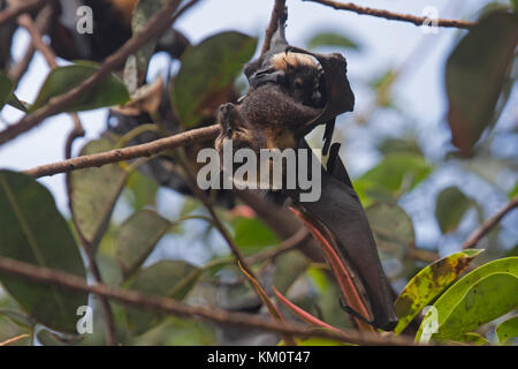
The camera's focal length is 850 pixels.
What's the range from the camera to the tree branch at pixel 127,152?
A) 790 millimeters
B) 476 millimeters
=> A
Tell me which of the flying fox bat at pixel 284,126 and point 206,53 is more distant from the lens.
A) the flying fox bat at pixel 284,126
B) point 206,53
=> B
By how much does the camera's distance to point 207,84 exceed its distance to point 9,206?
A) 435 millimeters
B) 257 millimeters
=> B
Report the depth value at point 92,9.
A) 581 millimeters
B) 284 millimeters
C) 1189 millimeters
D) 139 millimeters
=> C
